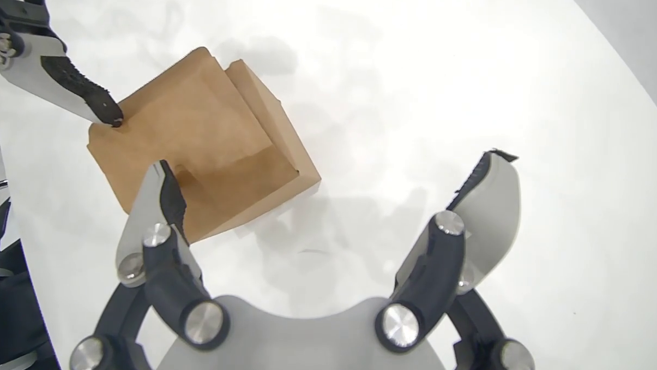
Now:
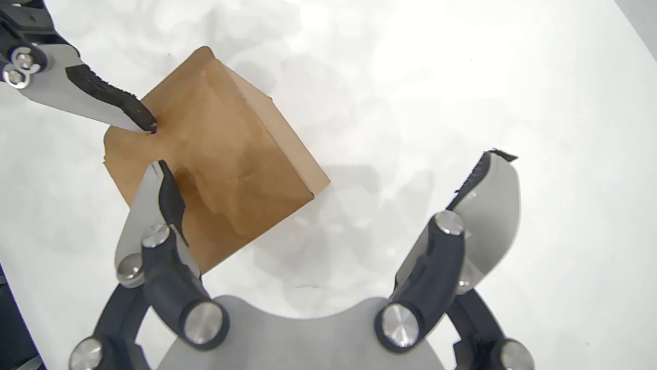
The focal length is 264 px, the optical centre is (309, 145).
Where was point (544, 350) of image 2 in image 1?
[532, 319]
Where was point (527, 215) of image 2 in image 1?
hidden
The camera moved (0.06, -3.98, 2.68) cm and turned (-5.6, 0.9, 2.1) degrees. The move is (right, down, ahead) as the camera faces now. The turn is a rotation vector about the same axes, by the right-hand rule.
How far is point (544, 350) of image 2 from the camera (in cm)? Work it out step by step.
In image 1: (532, 319)
Lens distortion: too large to triangulate
Depth ≈ 16.3 cm
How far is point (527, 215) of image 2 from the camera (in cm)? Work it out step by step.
In image 1: hidden, so can't triangulate
Depth ≈ 17.1 cm
